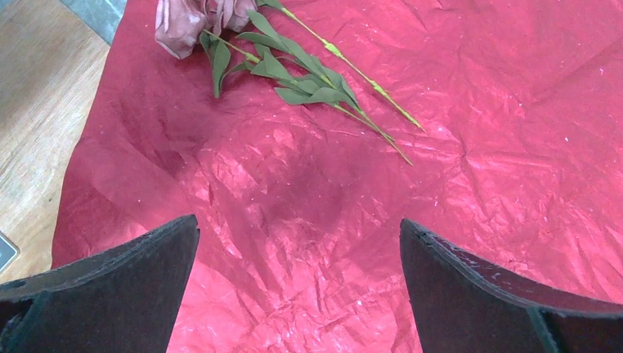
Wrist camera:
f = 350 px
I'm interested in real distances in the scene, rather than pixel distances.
A straight line from the spot at pixel (69, 277) to the spot at pixel (211, 67) would be 23.7 cm long.
Relative to the camera, the spot at pixel (574, 300) sits at a depth of 6.8 cm.
Of the two, the spot at pixel (69, 277) and the spot at pixel (211, 67), the one nearest the camera is the spot at pixel (69, 277).
The distance between the camera and the spot at pixel (190, 90) comes out to 30.1 cm.
The spot at pixel (153, 213) has a depth from the camera of 27.6 cm.
The range from the camera to the spot at pixel (336, 318) is 28.5 cm.
Measured in 3D, the distance from the spot at pixel (297, 70) to the spot at pixel (190, 90) is 9.3 cm.
As the crow flies, the spot at pixel (574, 300) to the spot at pixel (153, 213) is 27.3 cm.
